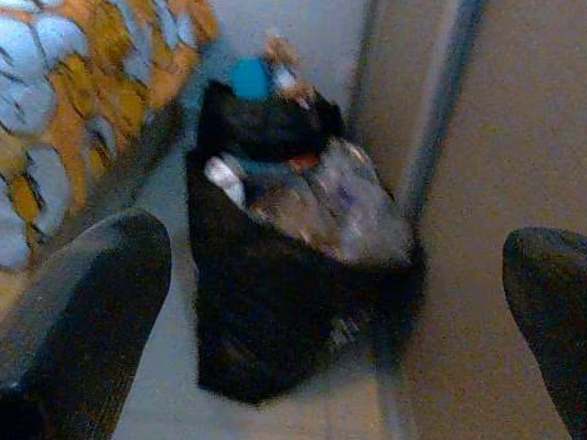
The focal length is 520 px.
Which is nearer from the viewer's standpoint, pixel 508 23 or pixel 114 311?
pixel 114 311

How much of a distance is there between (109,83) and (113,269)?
0.925 metres

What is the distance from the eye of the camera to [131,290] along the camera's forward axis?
0.085 m

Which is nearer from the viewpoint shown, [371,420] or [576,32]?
[576,32]

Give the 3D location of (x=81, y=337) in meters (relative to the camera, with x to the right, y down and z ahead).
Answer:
(-0.027, 0.015, 0.068)

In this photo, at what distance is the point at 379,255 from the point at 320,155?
44.1cm

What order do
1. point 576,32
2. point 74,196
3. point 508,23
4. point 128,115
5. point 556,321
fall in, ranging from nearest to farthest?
point 556,321 → point 576,32 → point 508,23 → point 74,196 → point 128,115

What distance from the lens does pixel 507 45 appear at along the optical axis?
1.938ft

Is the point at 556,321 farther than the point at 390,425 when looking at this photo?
No

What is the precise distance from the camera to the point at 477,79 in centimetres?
67.3

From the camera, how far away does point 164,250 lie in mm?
102

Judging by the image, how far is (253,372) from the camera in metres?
0.902

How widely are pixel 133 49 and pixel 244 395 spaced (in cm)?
68.5

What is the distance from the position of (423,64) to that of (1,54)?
24.29 inches

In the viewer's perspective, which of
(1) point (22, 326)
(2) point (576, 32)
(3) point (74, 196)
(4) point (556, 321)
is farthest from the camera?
(3) point (74, 196)

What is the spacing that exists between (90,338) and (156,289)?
2.8cm

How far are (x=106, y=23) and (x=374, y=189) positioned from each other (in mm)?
549

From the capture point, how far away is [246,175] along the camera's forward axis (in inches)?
38.26

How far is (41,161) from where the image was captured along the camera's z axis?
28.87 inches

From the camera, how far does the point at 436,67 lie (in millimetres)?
756

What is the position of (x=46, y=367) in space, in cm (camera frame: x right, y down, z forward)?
(-2.9, 1.7, 6.1)

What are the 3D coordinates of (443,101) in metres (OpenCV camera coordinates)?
(0.226, -0.179, 0.770)

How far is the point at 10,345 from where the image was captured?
63 mm
